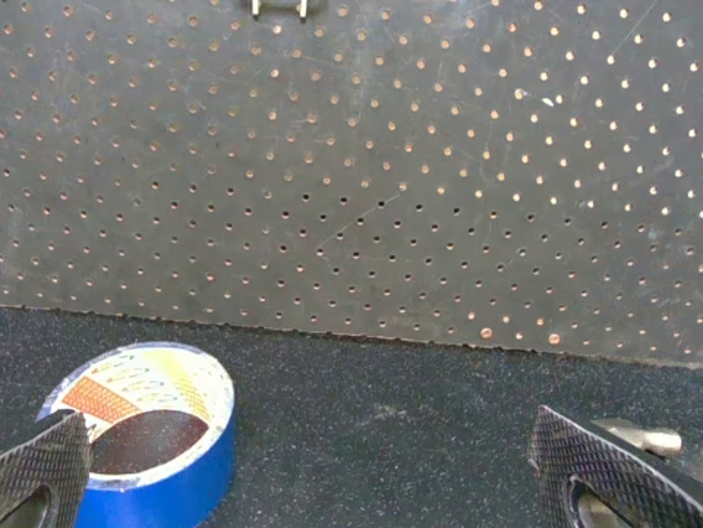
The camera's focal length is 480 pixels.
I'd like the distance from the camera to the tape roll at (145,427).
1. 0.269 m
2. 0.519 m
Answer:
1.
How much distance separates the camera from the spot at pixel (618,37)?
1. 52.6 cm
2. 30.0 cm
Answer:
2.
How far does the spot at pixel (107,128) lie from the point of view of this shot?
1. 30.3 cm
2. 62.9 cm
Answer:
1.
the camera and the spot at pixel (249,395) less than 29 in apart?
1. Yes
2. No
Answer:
1.
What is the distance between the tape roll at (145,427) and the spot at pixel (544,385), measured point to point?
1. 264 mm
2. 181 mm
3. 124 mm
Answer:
1.
